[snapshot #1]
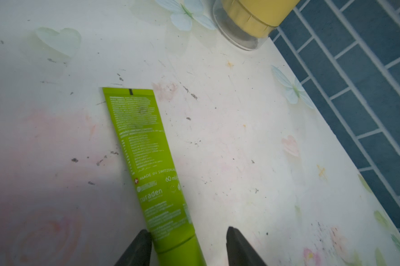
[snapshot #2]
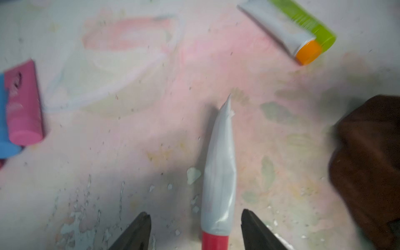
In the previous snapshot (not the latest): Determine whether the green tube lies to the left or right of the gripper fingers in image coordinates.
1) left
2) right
1
